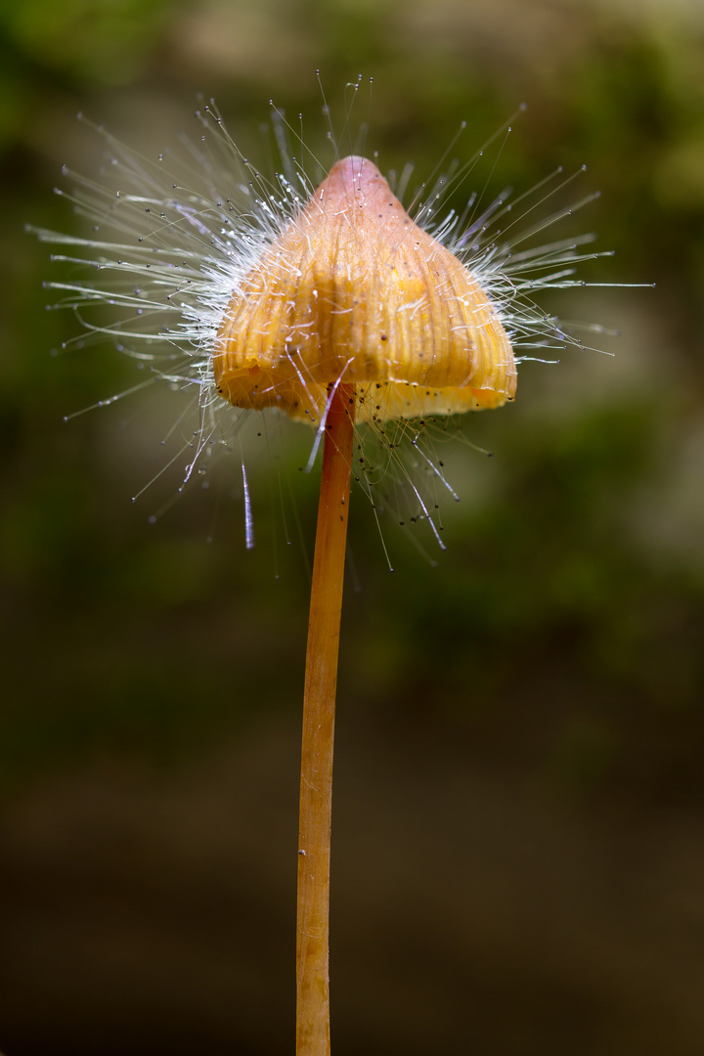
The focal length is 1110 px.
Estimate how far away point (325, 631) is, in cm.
5.8
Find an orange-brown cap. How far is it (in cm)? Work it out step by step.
Position in the image: (361, 315)
Opposite edges: (235, 291), (508, 342)
Size in the image = √((508 - 235)² + (342 - 291)²) = 278 px
Actual size ≈ 1.4 cm
Distance from the camera = focal length × actual size / size in the image = 1110 × 1.4 / 278 = 5.6 cm
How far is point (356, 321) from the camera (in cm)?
5.4
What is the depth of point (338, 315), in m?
0.05
